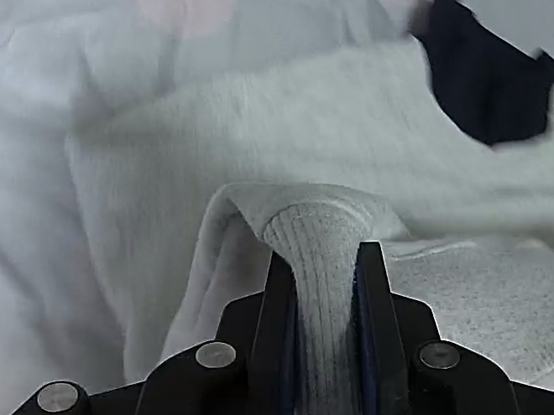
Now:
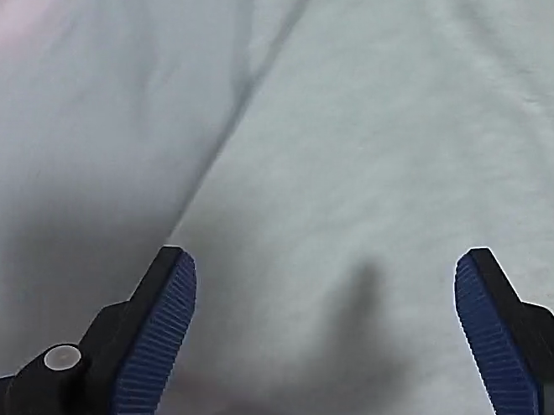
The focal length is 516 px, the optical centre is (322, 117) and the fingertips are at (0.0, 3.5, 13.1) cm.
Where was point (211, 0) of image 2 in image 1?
[57, 229]
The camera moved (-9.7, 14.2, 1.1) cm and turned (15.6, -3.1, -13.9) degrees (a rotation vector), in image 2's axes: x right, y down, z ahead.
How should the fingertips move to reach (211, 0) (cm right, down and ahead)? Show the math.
In image 1: (57, 229)
Lens distortion: large, but it has little effect on this depth
Corrected for the turn = (57, 229) rotated by (-15.6, 3.1, 13.9) degrees = (34, 311)
Disparity in y = 311 - 0 = 311 px
Pixels from centre = 311 - 117 = 194 px
Depth = (focal length × move down - pixels from centre × move ahead) / disparity = (516 × 14.2 - 194 × 1.1) / 311 = (7327.2 - 213.4) / 311 = 7113.8 / 311 = 22.9 cm
Right of the camera ≈ -5.1 cm
Down from the camera ≈ -5.4 cm
Offset = (right, down, depth) - fingertips = (-5.1, -5.4, 22.9) - (0.0, 3.5, 13.1) = (-5.1, -8.9, 9.8) cm
If I closed now, would that point be between the fingertips? no
